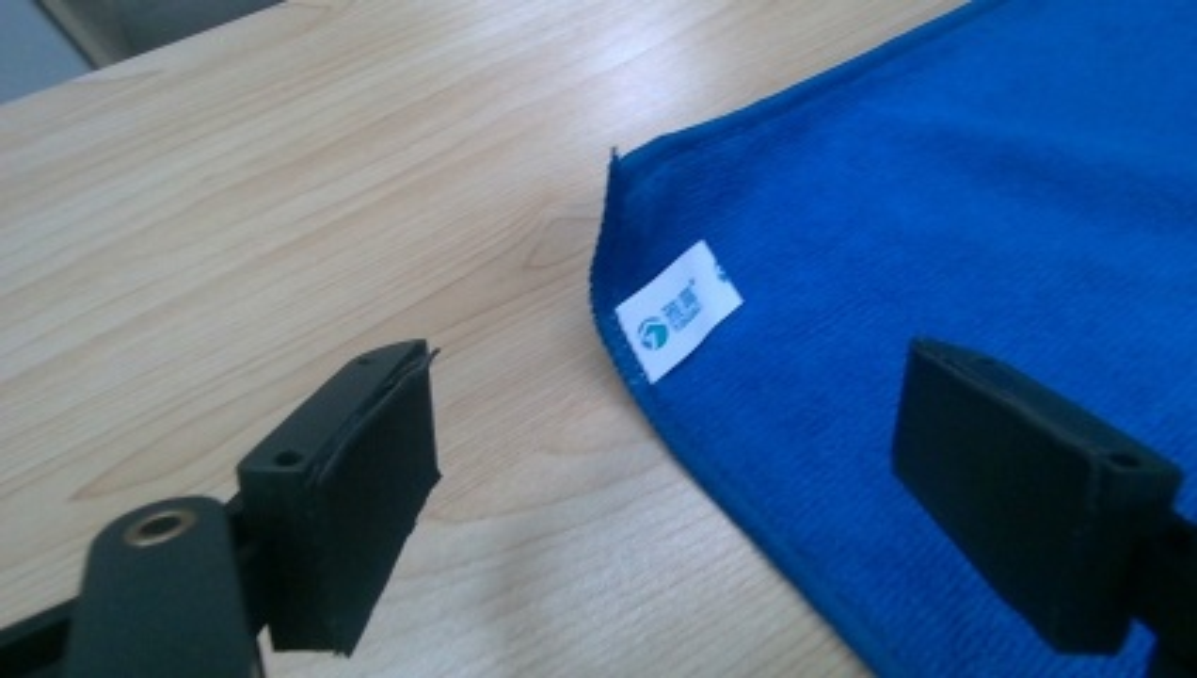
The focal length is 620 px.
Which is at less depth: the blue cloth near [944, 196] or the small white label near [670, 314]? The small white label.
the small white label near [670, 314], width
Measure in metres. ~0.02 m.
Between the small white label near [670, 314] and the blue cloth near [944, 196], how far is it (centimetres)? ~10 cm.
